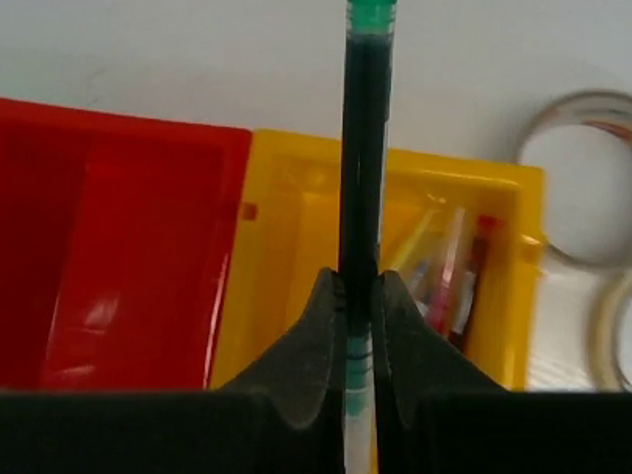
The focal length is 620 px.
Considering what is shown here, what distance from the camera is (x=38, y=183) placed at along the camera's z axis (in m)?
0.305

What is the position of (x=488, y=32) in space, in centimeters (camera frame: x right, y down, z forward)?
(9.4, -11.2, 32.2)

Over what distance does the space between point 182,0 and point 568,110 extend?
222mm

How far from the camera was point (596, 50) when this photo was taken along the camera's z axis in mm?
312

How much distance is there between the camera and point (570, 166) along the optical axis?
1.007ft

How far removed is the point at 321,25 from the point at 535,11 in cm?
11.8

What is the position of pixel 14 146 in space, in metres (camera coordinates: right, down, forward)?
(-0.134, -0.041, 0.283)

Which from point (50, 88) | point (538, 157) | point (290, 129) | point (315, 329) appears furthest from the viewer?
point (50, 88)

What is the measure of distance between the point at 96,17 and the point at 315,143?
0.614 ft

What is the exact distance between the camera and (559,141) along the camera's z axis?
12.18 inches

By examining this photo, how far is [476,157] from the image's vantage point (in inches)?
12.40

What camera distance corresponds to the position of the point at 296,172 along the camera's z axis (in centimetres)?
27.4

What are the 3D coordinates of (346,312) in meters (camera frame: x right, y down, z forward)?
(0.006, 0.014, 0.121)

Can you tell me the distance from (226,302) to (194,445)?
0.700 ft

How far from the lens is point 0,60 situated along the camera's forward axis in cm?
36.1

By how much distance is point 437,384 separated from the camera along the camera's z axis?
8.1 centimetres

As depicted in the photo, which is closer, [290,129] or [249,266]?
[249,266]

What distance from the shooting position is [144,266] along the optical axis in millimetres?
331

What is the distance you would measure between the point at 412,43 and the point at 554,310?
160mm

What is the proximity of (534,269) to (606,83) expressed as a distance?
139 millimetres

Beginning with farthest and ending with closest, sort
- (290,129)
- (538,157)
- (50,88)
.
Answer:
(50,88) > (290,129) > (538,157)

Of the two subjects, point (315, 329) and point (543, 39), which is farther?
point (543, 39)
